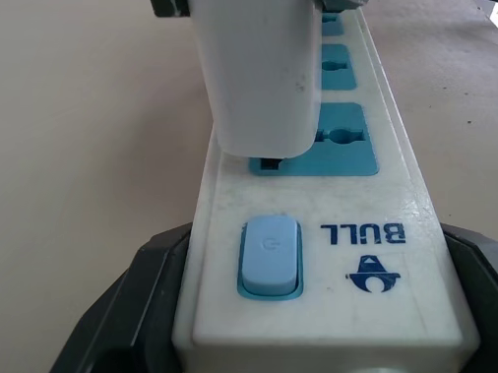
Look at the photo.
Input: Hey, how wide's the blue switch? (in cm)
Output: Roughly 1.3 centimeters.
